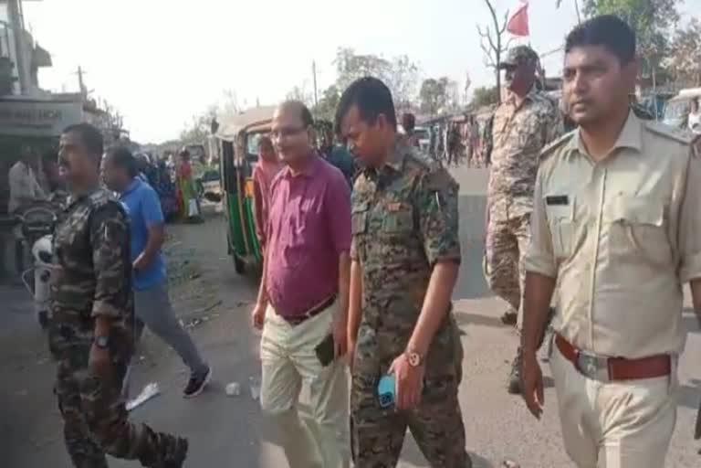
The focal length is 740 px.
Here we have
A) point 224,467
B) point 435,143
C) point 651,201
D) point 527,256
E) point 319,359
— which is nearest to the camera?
point 651,201

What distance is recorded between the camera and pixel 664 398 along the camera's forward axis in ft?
6.87

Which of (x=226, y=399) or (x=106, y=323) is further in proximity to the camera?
(x=226, y=399)

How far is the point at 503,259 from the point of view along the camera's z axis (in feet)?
15.8

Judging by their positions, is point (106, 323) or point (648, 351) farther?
point (106, 323)

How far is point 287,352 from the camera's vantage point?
3.25 metres

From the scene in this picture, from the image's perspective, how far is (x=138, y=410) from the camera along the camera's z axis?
4.93 m

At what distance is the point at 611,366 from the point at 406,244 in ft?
2.54

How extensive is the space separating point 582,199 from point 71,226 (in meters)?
2.20

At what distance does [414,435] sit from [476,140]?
31.5 m

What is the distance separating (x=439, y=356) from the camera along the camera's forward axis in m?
2.56

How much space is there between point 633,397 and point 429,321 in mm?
651

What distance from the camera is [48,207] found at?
9203 millimetres

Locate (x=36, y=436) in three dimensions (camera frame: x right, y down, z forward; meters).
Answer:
(-1.96, 1.27, 4.64)

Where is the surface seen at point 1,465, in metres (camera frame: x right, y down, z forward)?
(-2.00, 1.33, 4.25)

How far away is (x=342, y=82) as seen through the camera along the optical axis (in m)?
52.4

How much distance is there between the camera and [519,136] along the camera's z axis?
4629 mm

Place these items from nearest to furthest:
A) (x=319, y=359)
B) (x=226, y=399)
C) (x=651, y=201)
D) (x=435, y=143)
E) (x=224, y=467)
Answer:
(x=651, y=201), (x=319, y=359), (x=224, y=467), (x=226, y=399), (x=435, y=143)

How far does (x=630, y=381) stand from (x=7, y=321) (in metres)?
7.63

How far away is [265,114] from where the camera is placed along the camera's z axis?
10086 millimetres

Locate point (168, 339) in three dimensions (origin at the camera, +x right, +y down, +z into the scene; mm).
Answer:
(-1225, 709, 4977)

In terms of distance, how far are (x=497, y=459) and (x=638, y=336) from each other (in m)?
1.89
